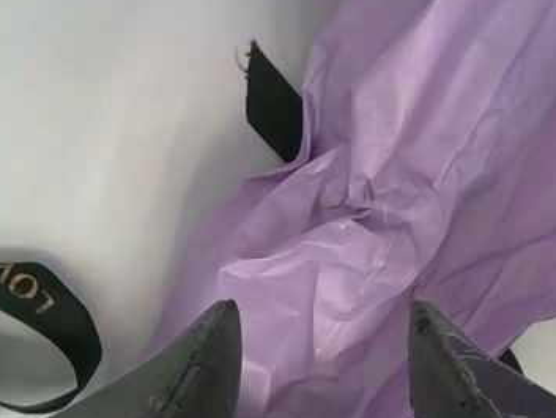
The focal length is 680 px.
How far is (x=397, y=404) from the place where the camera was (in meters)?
0.258

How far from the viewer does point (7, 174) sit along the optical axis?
0.263 metres

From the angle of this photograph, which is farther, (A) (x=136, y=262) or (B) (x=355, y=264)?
(A) (x=136, y=262)

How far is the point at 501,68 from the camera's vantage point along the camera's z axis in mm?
249

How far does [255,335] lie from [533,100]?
15.4 cm

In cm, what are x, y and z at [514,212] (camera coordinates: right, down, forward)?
(10.3, 0.1, 28.6)

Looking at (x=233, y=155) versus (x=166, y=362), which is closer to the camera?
(x=166, y=362)

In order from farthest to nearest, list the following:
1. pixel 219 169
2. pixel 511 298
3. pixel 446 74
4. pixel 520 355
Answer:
pixel 520 355, pixel 219 169, pixel 511 298, pixel 446 74

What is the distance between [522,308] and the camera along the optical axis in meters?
0.254

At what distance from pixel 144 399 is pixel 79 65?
0.206 metres

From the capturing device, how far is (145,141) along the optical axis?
279mm

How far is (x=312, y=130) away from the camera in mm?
259

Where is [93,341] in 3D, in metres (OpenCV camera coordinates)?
(-0.072, 0.052, 0.270)

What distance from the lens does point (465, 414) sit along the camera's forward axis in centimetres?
8.3

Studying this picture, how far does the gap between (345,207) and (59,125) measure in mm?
115

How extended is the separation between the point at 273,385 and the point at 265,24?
150 millimetres

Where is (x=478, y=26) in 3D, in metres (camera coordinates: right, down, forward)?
(0.070, -0.064, 0.233)

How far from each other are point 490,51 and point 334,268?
3.80 inches

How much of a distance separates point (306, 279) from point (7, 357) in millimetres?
120

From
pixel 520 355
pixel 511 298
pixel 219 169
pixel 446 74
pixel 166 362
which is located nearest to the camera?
pixel 166 362

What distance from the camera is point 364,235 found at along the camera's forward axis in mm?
247

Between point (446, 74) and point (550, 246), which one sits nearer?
point (446, 74)

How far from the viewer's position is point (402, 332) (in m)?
0.269
